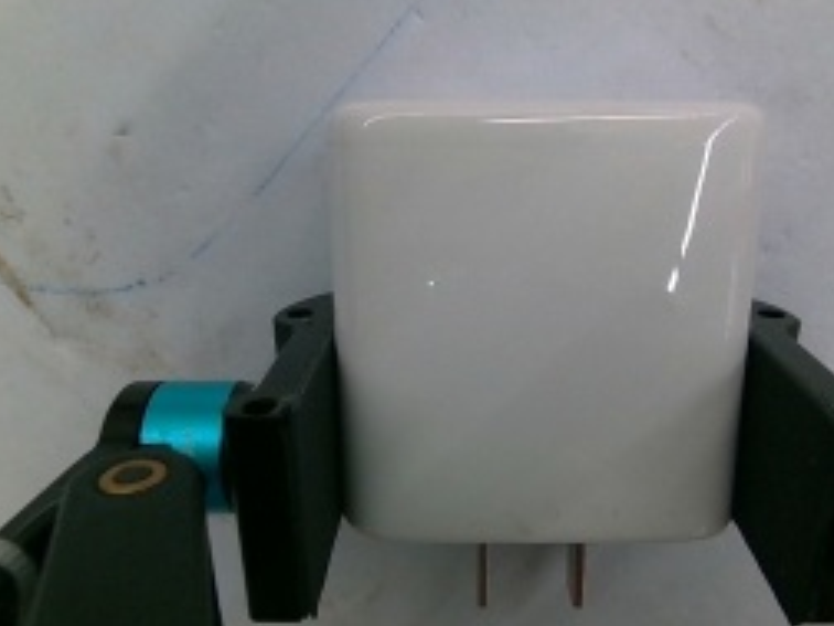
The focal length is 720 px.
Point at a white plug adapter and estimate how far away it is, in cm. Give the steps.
Position in the image: (544, 223)
Endpoints: (546, 107), (546, 541)
Size in the image = 541 − 107 = 434 px
Physical size ≈ 4.7 cm
Distance = focal length × physical size / size in the image = 720 × 4.7 / 434 = 7.8 cm
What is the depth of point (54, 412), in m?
0.108
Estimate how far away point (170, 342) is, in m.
0.105
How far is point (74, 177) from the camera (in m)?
0.099
